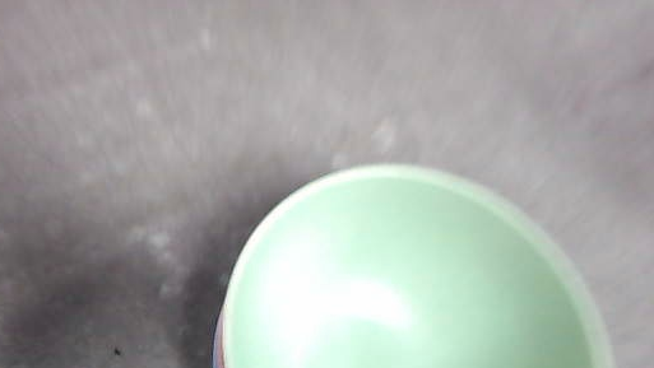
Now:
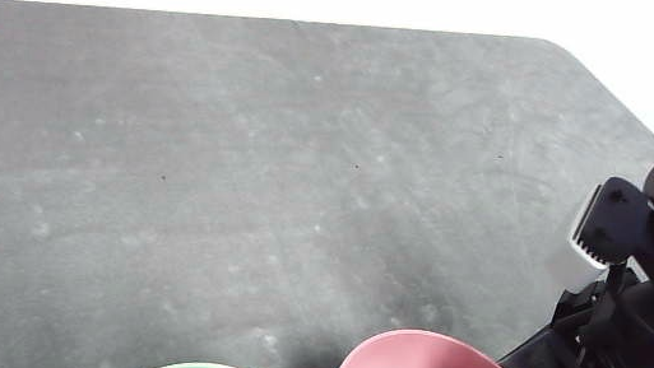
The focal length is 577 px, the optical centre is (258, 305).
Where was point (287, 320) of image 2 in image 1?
[179, 202]
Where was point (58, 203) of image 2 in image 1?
out of view
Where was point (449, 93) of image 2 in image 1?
out of view
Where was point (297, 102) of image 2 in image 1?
out of view
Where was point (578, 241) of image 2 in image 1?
moved
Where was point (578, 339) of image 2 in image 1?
moved
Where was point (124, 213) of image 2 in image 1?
out of view
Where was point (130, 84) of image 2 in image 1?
out of view
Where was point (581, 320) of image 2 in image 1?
moved
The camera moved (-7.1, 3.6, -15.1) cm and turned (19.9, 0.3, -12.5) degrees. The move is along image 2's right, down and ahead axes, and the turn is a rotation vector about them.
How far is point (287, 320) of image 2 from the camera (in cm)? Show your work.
In image 1: (179, 202)
Lens distortion: small
Without the rotation = (179, 202) rotated by (-19.9, -0.3, 12.5) degrees = (179, 388)
Parallax in x = 179 - 287 = -108 px
Pixels from centre = 179 - 258 = -79 px
Depth = (focal length * move right - pixels from centre * move ahead) / parallax = (577 * (-7.1) - (-79) * (-15.1)) / (-108) = (-4096.7 - 1192.9) / (-108) = -5289.6 / (-108) = 49.0 cm
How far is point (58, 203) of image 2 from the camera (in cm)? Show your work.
In image 1: out of view, so can't triangulate
Depth ≈ 49.8 cm
